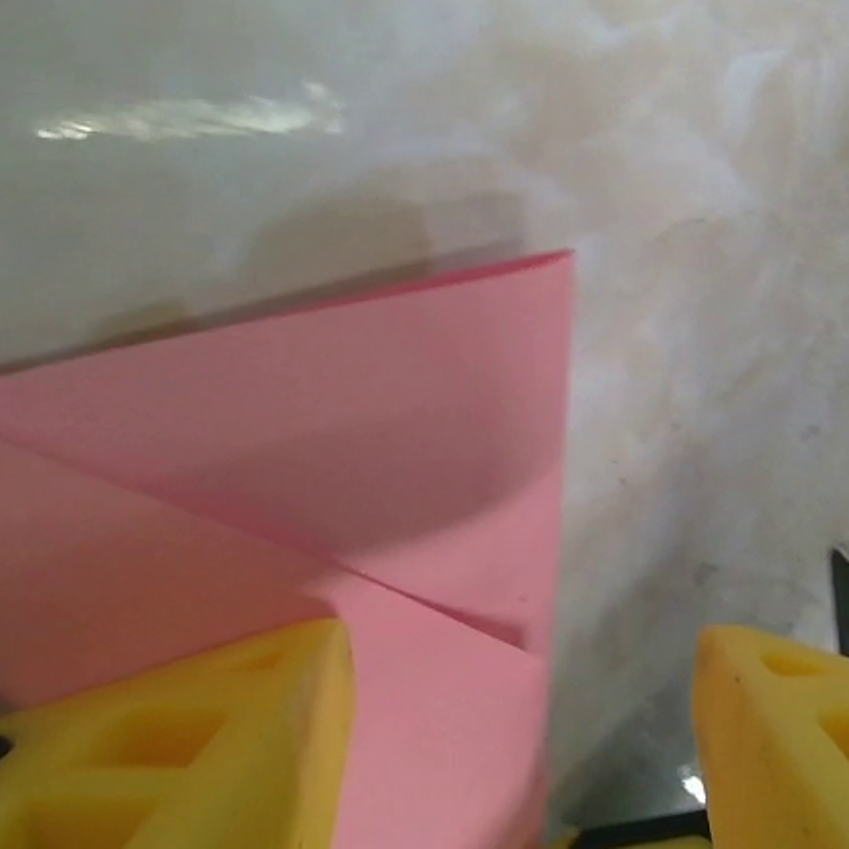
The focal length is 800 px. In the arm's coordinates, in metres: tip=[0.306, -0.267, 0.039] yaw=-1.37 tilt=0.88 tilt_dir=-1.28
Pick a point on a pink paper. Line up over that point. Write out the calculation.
Pink paper: pixel (376, 433)
Where the gripper would land: (407, 589)
Offset right in the picture ≈ -0.003 m
Offset up in the picture ≈ 0.024 m
Picture right, in the arm's axes = (cos(yaw), sin(yaw)) = (cos(-1.37), sin(-1.37)) = (0.199, -0.980)
Picture up, in the arm's axes = (-sin(yaw), cos(yaw)) = (0.980, 0.199)
Move = offset right × picture right + offset up × picture up = -0.003 × (0.199, -0.980) + 0.024 × (0.980, 0.199) = (0.023, 0.008) m
Goal = tip + move = (0.306, -0.267) + (0.023, 0.008) = (0.329, -0.259) m
Distance to move = √(0.023² + 0.008²) = 0.024 m
Lined up before the move (within 0.02 m)? 0.024 ≥ 0.02, so no
